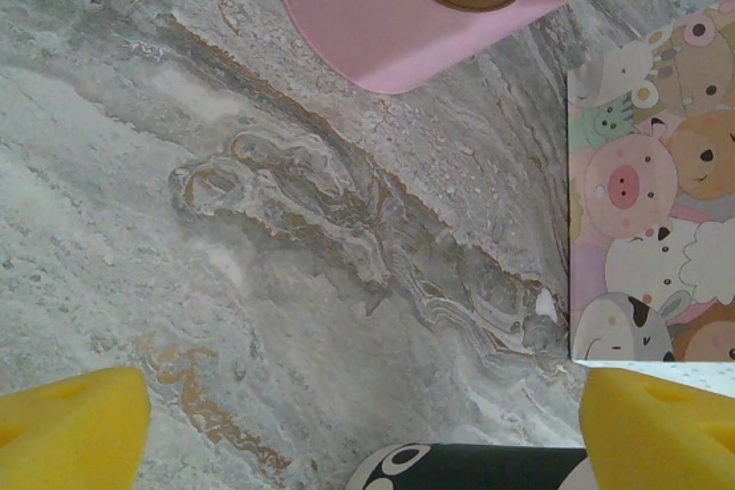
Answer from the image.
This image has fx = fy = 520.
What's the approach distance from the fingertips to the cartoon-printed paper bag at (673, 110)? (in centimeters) 23.9 cm
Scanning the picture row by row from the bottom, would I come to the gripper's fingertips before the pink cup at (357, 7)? yes
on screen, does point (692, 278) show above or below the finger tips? above
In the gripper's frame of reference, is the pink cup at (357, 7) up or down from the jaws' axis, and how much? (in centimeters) up by 5.2 cm
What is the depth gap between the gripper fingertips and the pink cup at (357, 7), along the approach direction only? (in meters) 0.156 m
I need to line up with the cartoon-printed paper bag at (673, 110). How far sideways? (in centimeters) right by 18.7 cm
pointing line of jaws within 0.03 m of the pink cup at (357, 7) no
